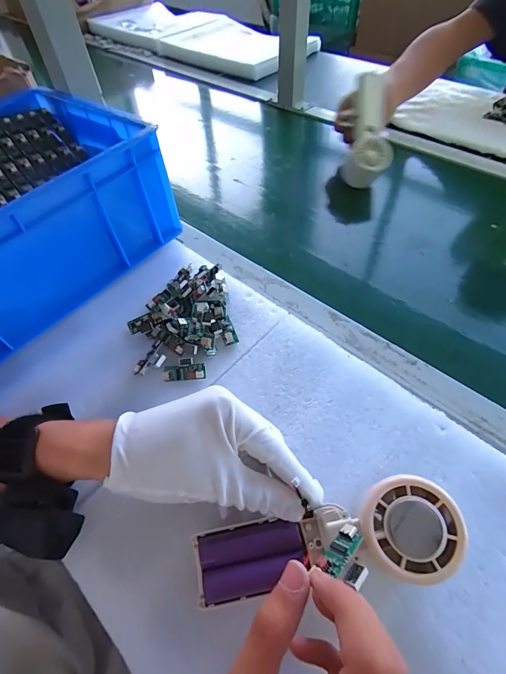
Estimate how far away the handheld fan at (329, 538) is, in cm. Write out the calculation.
Endpoints: (195, 552), (465, 524)
Real span ≈ 16.3 cm
Span in the image = √((465 − 195)² + (552 − 524)²) = 271 px
Focal length ≈ 360 px
Depth = focal length × real span ÷ span in the image = 360 × 16.3 ÷ 271 = 21.7 cm
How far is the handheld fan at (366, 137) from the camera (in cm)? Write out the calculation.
Endpoints: (382, 74), (359, 189)
Real span ≈ 17.7 cm
Span in the image = √((382 − 359)² + (189 − 74)²) = 117 px
Depth = focal length × real span ÷ span in the image = 360 × 17.7 ÷ 117 = 54.5 cm
